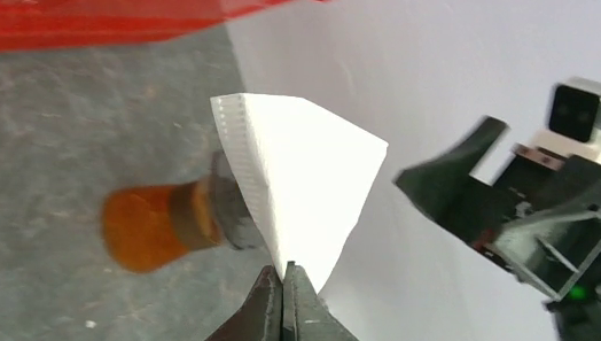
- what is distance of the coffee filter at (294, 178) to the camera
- about 14.6 cm
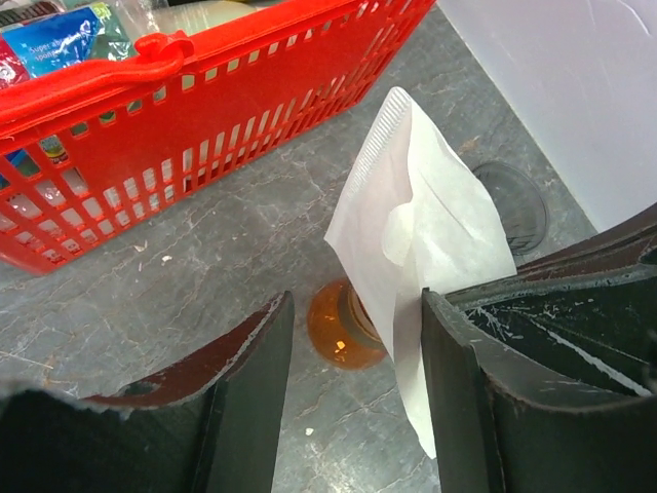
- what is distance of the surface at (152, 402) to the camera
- about 6.6 cm
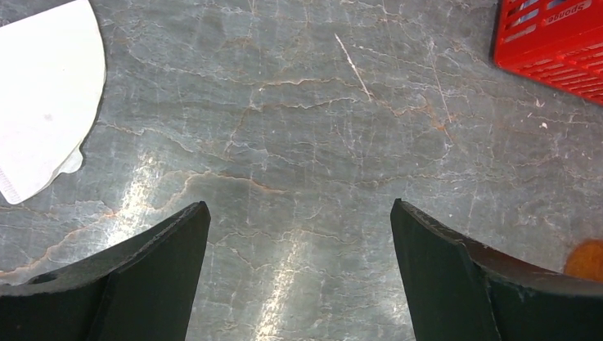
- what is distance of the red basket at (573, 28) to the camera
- about 26.6 cm
